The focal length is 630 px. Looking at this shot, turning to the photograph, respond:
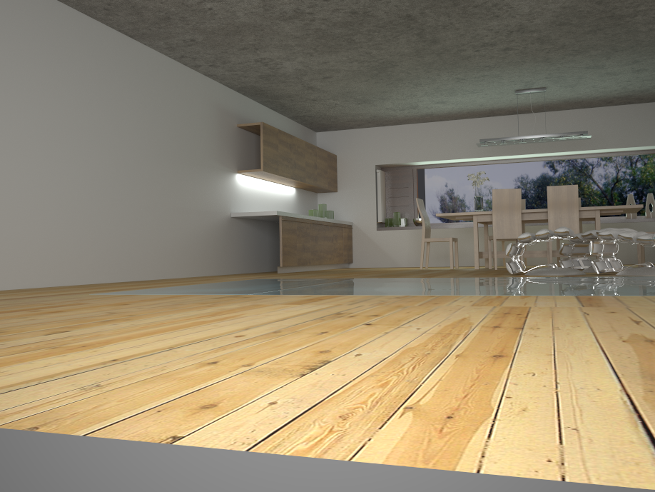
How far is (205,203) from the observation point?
7626 mm

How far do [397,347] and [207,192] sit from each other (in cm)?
650

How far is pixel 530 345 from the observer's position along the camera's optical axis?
144 centimetres

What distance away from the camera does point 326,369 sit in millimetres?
1179

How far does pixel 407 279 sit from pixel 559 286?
171cm

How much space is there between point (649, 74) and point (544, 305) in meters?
6.84

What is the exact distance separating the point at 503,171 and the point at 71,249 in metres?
7.47

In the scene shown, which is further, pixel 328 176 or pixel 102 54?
pixel 328 176

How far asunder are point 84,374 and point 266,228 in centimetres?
812

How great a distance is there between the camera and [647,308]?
2.28 m

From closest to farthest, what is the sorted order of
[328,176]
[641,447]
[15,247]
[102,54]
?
[641,447]
[15,247]
[102,54]
[328,176]

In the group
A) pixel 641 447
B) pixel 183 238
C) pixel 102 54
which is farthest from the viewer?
pixel 183 238

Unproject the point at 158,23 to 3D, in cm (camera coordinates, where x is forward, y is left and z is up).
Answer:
(594, 161, 211)

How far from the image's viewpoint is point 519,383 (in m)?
1.03

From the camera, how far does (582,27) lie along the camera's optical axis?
20.6ft

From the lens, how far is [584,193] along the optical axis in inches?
404

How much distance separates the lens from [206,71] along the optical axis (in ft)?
24.7

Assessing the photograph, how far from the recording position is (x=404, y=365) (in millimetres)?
1202

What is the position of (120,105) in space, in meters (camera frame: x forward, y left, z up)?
(6.13, 2.03, 1.37)

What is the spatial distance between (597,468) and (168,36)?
6.41m

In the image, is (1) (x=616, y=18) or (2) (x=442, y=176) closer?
(1) (x=616, y=18)

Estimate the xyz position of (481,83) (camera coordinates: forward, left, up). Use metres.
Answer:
(8.27, -2.04, 2.14)

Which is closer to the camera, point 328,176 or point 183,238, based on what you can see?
point 183,238
